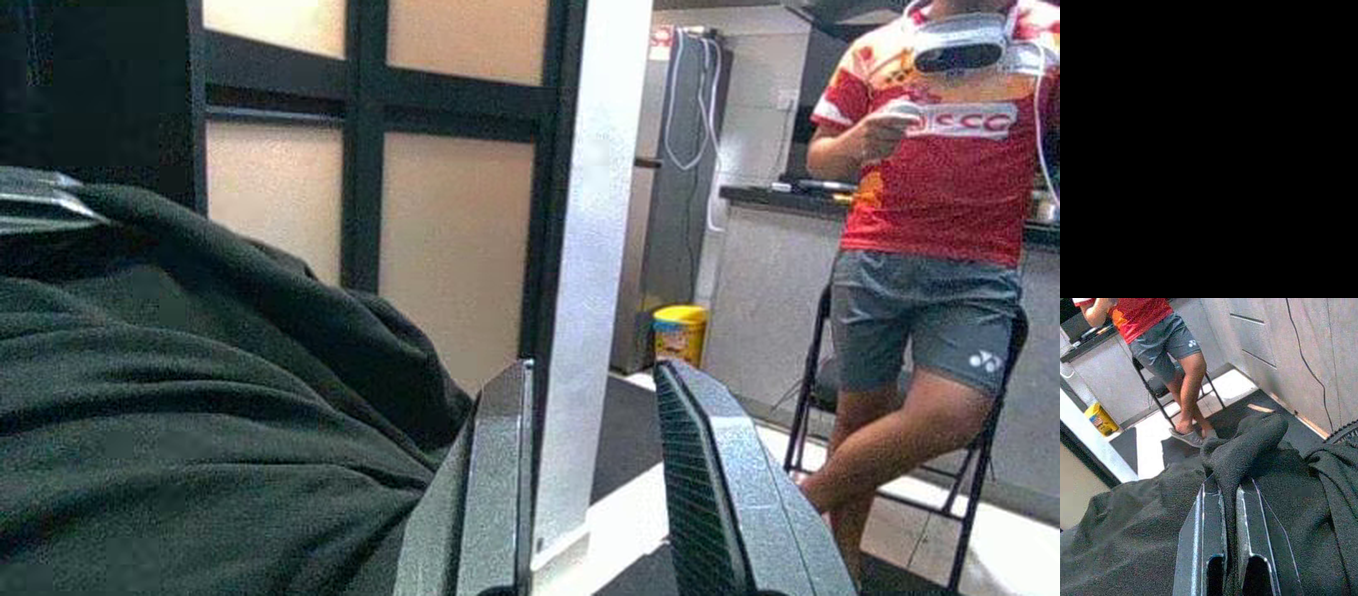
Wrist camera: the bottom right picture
Operator: Camera-wise, the dark cloth at 1242,444 or the spot at 1169,358, which is closer?
Robot: the dark cloth at 1242,444
Operator: Estimate depth: the spot at 1206,424.
Robot: 4.8 feet
Operator: Work out how far the spot at 1176,347 is from the camera's viewpoint.
Robot: 4.0 feet
